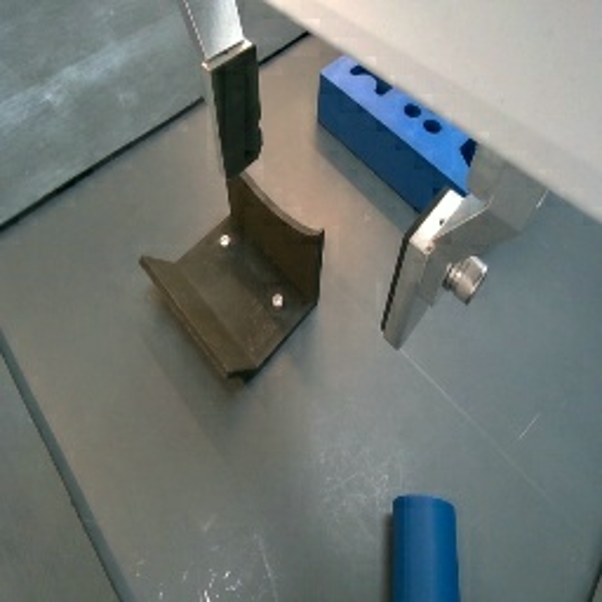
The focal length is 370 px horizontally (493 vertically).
Distance of point (306, 297) from the lens (inches)?
13.3 inches
Which one's nearer, point (443, 168) or point (62, 455)?
point (62, 455)
Which is nearer to us in this shot, point (92, 424) or point (295, 161)?
point (92, 424)
what depth is point (370, 210) at
(Unit: inches)
15.7 inches
What's the z-distance of point (288, 335) from the camera (inches)?
12.8 inches
Roughly how far is point (295, 161) from point (288, 335) in the actual scene (inches)?
7.1 inches
